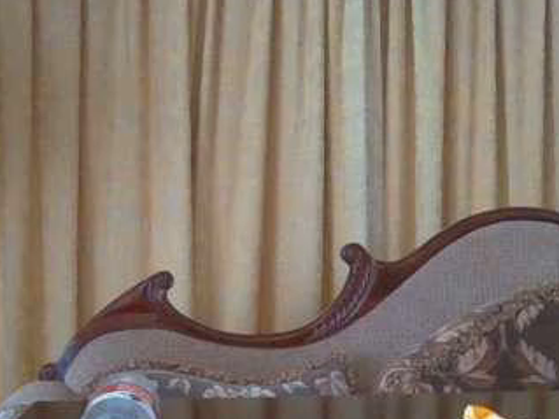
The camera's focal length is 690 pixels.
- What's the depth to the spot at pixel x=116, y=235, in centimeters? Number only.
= 247.0
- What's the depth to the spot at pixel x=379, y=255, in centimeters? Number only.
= 255.8
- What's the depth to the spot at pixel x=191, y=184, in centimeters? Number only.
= 247.6
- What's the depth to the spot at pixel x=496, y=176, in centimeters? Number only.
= 268.1
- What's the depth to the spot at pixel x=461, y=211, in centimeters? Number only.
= 261.8
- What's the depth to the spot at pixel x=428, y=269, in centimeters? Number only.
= 204.8
